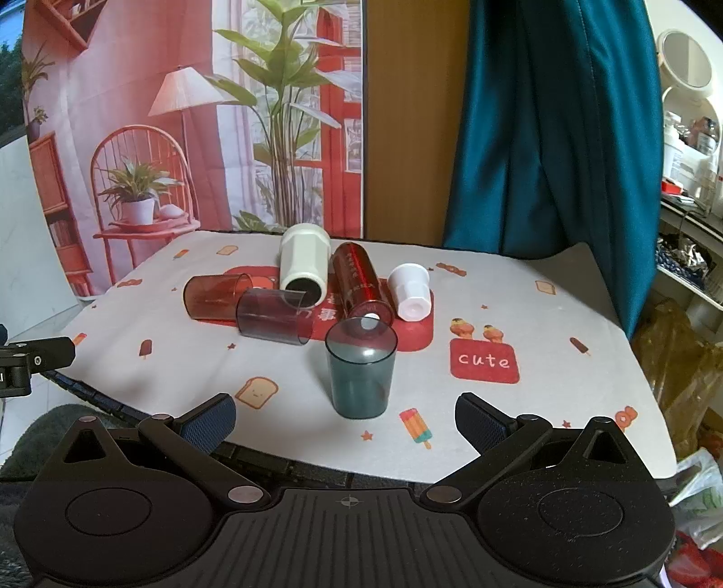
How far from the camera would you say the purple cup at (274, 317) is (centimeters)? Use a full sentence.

The distance between the lens and the purple cup at (274, 317) is 42.0 cm.

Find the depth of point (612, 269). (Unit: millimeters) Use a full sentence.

Looking through the camera, point (612, 269) is about 441 mm away.

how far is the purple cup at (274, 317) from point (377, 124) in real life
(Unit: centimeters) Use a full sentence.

The 3D distance between point (377, 124) and the purple cup at (274, 317) comes to 58.5 cm.

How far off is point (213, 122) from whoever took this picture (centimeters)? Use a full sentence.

The camera sees point (213, 122) at a depth of 76.0 cm.

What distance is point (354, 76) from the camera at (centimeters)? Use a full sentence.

The camera sees point (354, 76) at a depth of 68.7 cm.

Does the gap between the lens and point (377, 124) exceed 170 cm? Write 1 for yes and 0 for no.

0

